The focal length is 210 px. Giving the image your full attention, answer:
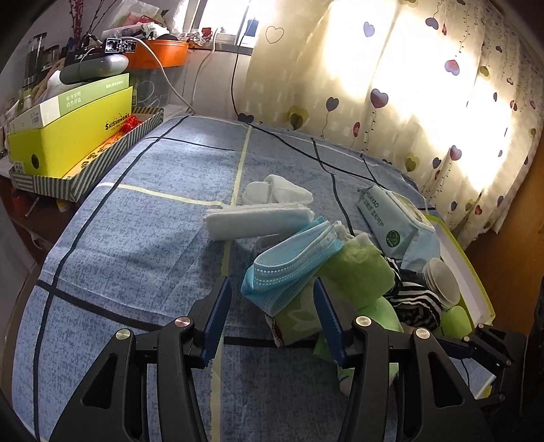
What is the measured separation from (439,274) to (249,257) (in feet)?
0.74

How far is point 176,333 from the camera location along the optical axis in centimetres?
6.9

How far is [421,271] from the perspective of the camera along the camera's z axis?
0.21 m

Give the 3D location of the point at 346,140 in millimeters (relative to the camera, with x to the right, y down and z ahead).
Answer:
(235, -268, 573)

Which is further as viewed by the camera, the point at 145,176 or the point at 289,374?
the point at 145,176

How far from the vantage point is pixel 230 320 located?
15.6cm

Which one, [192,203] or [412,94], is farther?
[412,94]

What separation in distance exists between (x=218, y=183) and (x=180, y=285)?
0.16 metres

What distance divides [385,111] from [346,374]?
2.297 feet

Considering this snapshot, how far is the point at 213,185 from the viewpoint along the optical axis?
27.2 cm

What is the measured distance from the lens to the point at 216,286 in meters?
0.11

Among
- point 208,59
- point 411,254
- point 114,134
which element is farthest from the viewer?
point 208,59

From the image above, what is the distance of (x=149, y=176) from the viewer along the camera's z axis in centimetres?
24.4

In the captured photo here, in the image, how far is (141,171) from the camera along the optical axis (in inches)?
9.68

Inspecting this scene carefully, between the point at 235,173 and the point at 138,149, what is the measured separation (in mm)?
177

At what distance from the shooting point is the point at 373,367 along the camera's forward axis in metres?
0.05

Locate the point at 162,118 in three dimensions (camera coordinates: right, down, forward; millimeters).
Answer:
(-255, -259, 395)

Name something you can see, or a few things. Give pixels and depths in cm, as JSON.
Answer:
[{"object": "masks", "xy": [289, 263], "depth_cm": 11.8}]
